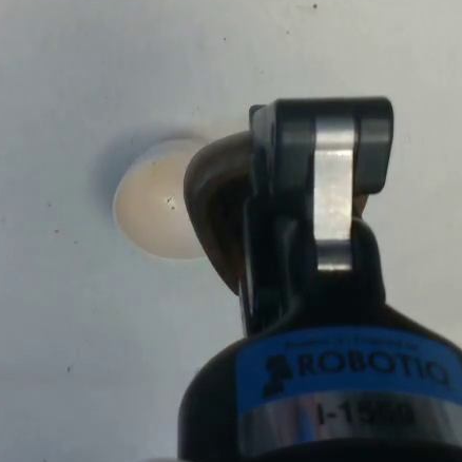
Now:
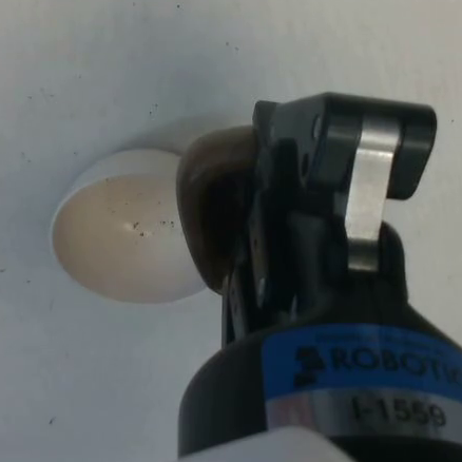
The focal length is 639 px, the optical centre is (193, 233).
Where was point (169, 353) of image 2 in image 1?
[178, 312]
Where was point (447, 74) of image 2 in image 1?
[409, 102]
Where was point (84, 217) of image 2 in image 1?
[135, 190]
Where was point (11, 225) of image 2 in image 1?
[72, 194]
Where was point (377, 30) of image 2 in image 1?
[362, 67]
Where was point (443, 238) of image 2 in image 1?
[399, 227]
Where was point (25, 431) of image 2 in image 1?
[47, 378]
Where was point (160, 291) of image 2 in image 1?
[187, 251]
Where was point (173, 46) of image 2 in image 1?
[218, 67]
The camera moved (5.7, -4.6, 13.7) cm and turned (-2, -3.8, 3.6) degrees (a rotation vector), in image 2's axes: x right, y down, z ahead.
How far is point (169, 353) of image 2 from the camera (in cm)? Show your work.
Same point in image 1: (178, 312)
Lens distortion: small
Corrected for the turn = (178, 312) rotated by (2, 3.8, -3.6) degrees = (225, 289)
Parallax in y = 289 - 353 = -64 px
Pixels from centre = 289 - 233 = 56 px
Depth = (focal length × move down - pixels from centre × move ahead) / parallax = (639 × (-4.6) - 56 × 13.7) / (-64) = (-2939.4 - 767.2) / (-64) = -3706.6 / (-64) = 57.9 cm
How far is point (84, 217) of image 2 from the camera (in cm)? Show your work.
Same point in image 1: (135, 190)
Lens distortion: small
Corrected for the turn = (135, 190) rotated by (2, 3.8, -3.6) degrees = (174, 170)
Parallax in x = 174 - 84 = 90 px
Pixels from centre = 174 - 193 = -19 px
Depth = (focal length × move right - pixels from centre × move ahead) / parallax = (639 × 5.7 - (-19) × 13.7) / 90 = (3642.3 - (-260.3)) / 90 = 3902.6 / 90 = 43.4 cm
